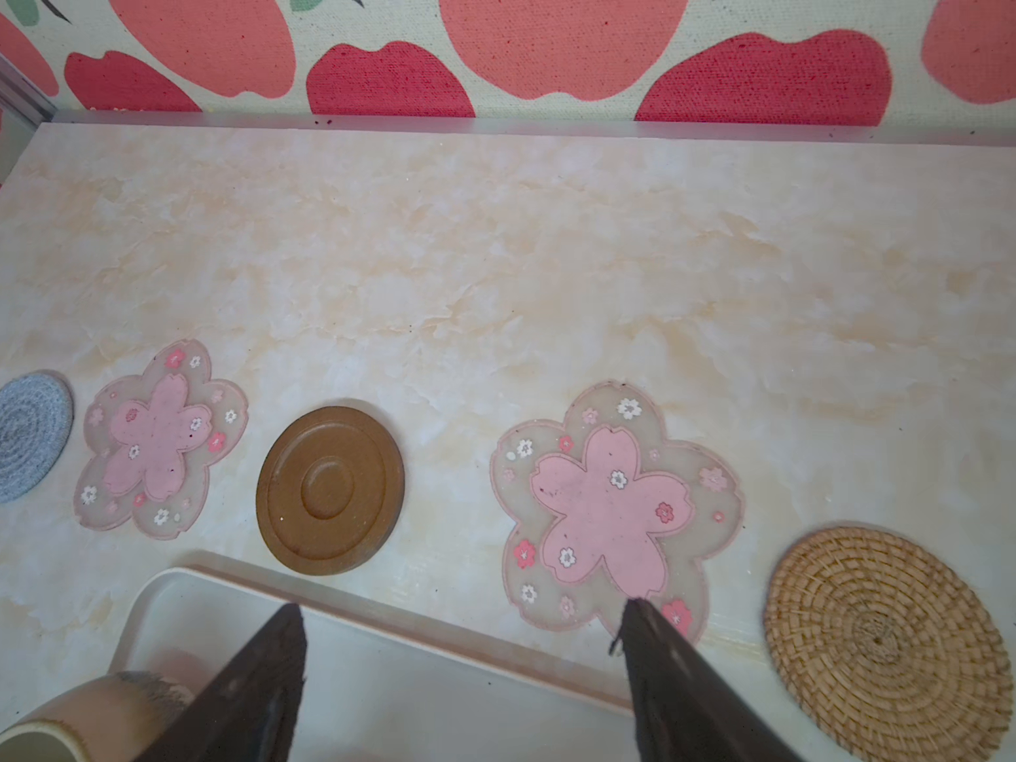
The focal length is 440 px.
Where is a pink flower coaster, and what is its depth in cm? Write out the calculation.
Pixel: (624, 503)
Edges: (497, 499), (740, 519)
Size in pixels = √((740 − 497)² + (519 − 499)²) = 244 px
Physical size ≈ 14.7 cm
Depth = focal length × physical size / size in pixels = 440 × 14.7 / 244 = 26.5 cm
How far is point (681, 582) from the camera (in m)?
0.260
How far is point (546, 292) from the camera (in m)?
0.341
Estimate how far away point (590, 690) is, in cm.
25.1
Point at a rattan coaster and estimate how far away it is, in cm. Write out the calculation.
Pixel: (882, 634)
Edges: (823, 729), (957, 576)
Size in pixels = √((957 − 823)² + (729 − 576)²) = 203 px
Physical size ≈ 10.6 cm
Depth = focal length × physical size / size in pixels = 440 × 10.6 / 203 = 23.0 cm
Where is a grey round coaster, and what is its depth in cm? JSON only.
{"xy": [18, 437], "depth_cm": 38.0}
